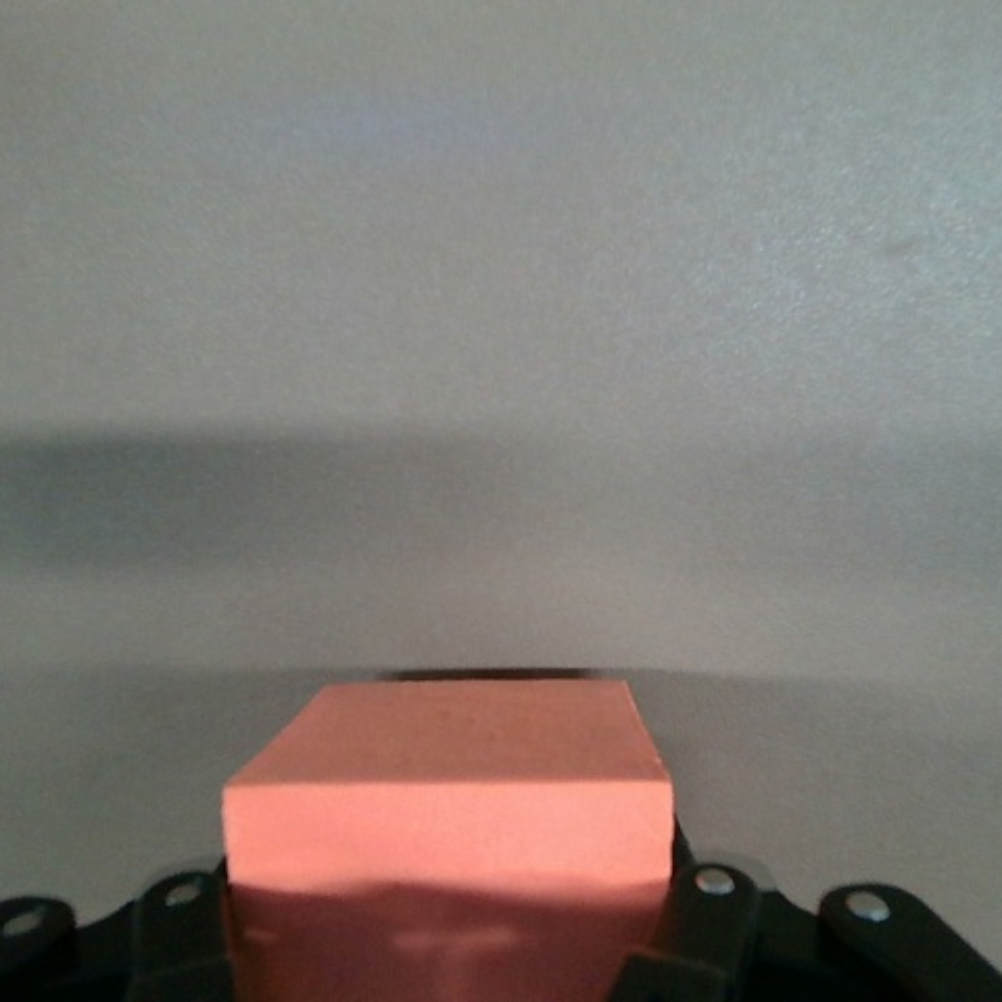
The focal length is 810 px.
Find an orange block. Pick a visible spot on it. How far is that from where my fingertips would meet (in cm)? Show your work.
Where the fingertips would meet: at (471, 798), depth: about 16.4 cm
Orange block: at (443, 840), depth: about 10.7 cm
Ahead = object depth - fingertip depth = 10.7 - 16.4 = -5.7 cm
Right of the fingertips: about 0.0 cm
Down from the fingertips: about -1.5 cm
Total distance = sqrt(ahead^2 + right^2 + down^2) = sqrt((-5.7)^2 + 0.0^2 + (-1.5)^2) = 5.9 cm
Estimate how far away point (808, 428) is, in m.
0.17
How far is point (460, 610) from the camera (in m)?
0.18
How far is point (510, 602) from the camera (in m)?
0.18
